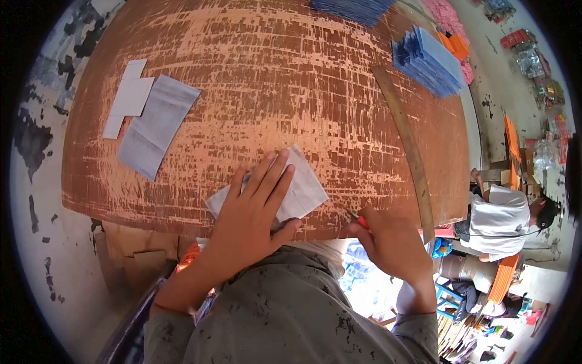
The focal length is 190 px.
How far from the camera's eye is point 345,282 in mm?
1238

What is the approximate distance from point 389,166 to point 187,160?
1.186 ft

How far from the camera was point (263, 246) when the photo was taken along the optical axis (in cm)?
25.8

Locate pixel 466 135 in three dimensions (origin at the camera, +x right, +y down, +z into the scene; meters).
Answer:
(0.585, -0.155, 0.421)

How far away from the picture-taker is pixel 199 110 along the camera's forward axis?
0.256 metres

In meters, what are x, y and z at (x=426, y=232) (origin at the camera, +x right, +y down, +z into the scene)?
(0.320, 0.126, 0.362)

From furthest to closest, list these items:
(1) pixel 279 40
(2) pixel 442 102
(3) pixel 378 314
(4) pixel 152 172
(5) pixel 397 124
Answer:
(3) pixel 378 314
(2) pixel 442 102
(5) pixel 397 124
(1) pixel 279 40
(4) pixel 152 172

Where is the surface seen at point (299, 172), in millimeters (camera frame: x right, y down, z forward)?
(5, -13, 298)

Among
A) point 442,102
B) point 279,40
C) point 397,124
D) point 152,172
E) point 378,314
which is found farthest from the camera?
point 378,314

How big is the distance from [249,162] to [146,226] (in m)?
0.220

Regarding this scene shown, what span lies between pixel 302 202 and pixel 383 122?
0.227 meters

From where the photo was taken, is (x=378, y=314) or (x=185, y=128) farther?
(x=378, y=314)

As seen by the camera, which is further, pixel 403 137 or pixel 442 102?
pixel 442 102

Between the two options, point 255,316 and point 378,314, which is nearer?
point 255,316

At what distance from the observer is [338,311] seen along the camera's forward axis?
0.815 ft

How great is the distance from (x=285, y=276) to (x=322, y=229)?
0.130m

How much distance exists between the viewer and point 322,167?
305 millimetres

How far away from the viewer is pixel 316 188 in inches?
11.81

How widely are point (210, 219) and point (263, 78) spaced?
24.6cm

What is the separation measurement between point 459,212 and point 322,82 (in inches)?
21.31

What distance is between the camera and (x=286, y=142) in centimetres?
29.1

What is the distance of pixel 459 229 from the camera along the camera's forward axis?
766mm

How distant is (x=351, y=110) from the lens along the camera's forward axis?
31.6 centimetres
